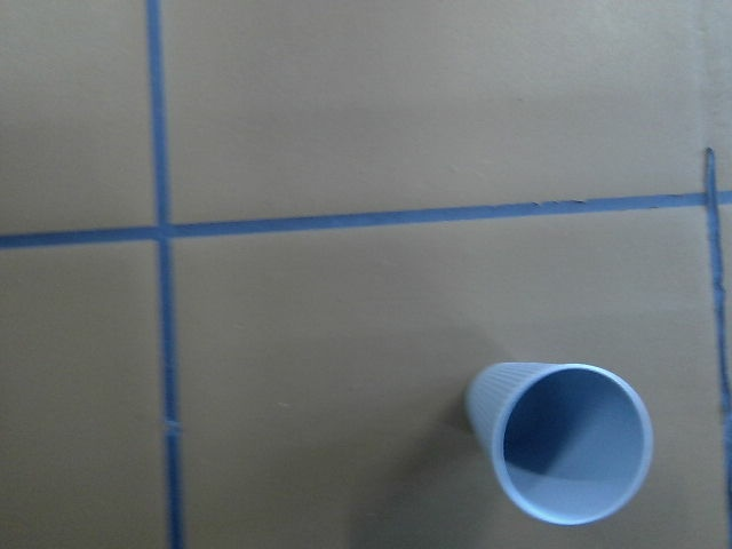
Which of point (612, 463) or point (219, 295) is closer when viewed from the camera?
point (612, 463)

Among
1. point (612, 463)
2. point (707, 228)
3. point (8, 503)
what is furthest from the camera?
point (707, 228)

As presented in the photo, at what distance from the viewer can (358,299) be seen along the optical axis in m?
0.377

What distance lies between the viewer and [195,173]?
372 mm

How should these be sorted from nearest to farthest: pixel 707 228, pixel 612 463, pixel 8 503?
pixel 612 463 < pixel 8 503 < pixel 707 228

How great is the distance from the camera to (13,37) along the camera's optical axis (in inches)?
14.42

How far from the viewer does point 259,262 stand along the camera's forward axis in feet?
1.223

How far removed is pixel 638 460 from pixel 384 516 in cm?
17.3

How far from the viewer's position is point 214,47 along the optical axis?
376 mm

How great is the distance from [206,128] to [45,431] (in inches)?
9.22

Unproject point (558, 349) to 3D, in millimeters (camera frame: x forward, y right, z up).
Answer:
(386, 139, -52)

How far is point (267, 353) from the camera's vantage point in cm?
37.1

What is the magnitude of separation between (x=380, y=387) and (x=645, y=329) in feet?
0.655

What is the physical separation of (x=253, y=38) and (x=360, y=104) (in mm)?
89

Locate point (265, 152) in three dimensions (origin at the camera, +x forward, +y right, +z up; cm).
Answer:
(37.6, -7.1, 8.8)

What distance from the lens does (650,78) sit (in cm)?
39.7

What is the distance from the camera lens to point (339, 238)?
0.377 meters

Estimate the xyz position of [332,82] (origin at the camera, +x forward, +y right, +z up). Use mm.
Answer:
(380, -25, 139)

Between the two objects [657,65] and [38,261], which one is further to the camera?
[657,65]

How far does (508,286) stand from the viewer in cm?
38.5

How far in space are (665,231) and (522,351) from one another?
0.140m

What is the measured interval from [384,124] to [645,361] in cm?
25.8

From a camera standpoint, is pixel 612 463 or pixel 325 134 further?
pixel 325 134
